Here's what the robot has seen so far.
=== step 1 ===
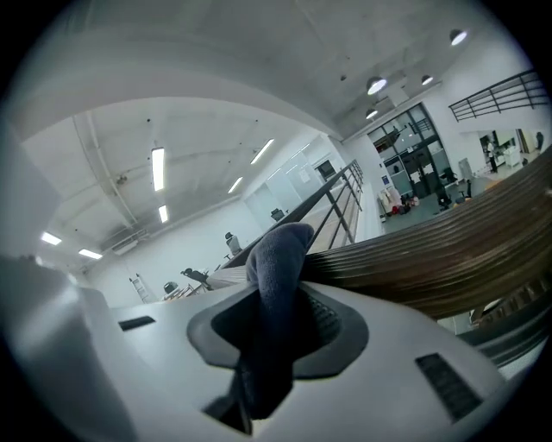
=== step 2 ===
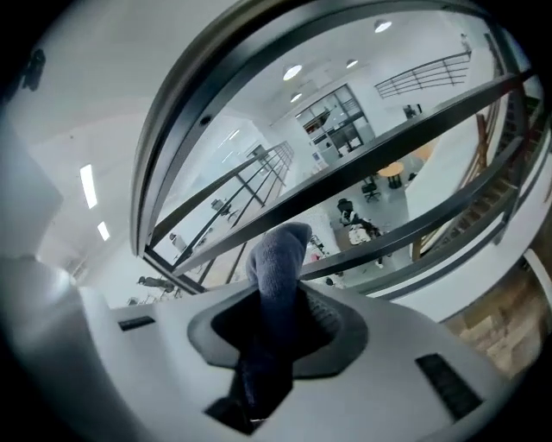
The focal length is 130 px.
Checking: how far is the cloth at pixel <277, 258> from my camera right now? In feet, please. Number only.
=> 0.3
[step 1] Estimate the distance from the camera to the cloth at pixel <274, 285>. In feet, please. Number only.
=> 0.3
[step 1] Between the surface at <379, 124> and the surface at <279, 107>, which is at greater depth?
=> surface at <379, 124>
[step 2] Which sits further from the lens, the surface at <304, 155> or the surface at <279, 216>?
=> surface at <304, 155>
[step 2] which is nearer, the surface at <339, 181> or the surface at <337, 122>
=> surface at <339, 181>
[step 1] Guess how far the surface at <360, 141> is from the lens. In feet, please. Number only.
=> 18.8
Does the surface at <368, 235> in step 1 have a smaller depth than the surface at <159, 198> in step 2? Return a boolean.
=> false
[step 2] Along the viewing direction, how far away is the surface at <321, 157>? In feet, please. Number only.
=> 23.9
